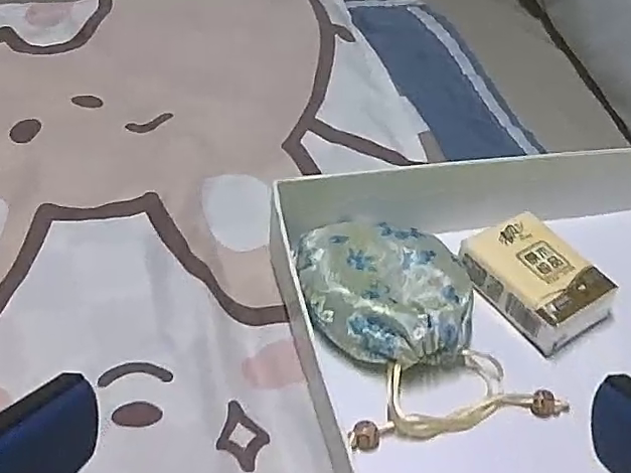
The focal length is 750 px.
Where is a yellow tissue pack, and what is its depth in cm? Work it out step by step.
Pixel: (522, 269)
Edge pixels: (486, 229), (588, 327)
Span in pixels = √((588 − 486)² + (327 − 229)²) = 141 px
Physical span ≈ 7.7 cm
Depth = focal length × physical span ÷ span in pixels = 750 × 7.7 ÷ 141 = 41.0 cm
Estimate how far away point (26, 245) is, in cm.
40.7
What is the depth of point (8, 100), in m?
0.50
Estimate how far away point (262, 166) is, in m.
0.47
